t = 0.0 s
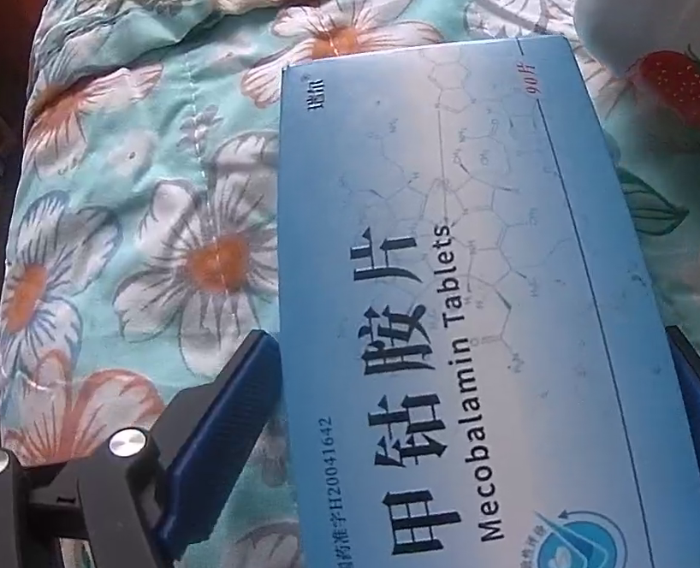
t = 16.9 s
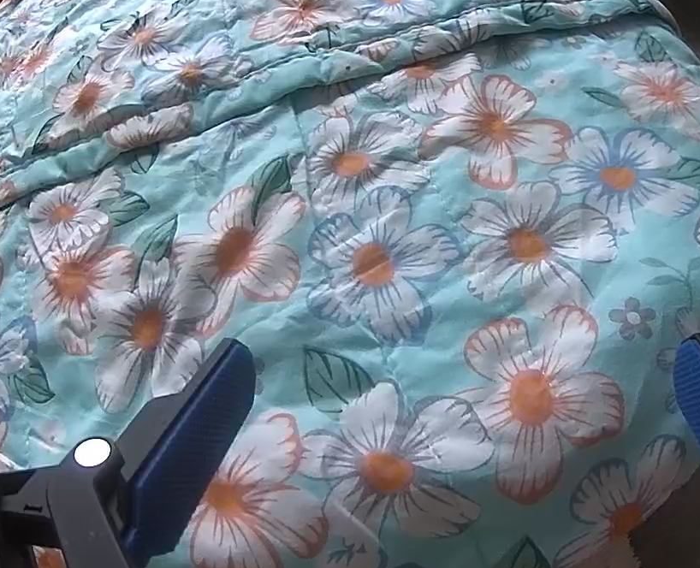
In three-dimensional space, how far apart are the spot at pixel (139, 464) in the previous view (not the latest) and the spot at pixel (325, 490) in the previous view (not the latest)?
1.2 inches
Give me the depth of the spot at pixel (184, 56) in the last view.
11.7 inches
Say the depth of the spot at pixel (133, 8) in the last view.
13.2 inches
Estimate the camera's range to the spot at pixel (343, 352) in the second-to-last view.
3.6 inches
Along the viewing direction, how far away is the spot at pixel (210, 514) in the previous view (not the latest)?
3.3 inches
